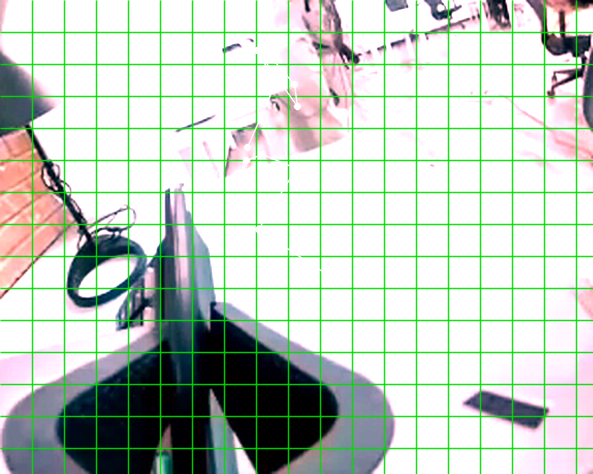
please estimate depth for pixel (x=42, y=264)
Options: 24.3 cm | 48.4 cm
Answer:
48.4 cm
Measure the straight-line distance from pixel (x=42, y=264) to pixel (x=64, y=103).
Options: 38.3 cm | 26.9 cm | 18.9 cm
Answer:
38.3 cm
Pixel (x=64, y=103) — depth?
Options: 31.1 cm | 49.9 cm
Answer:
49.9 cm
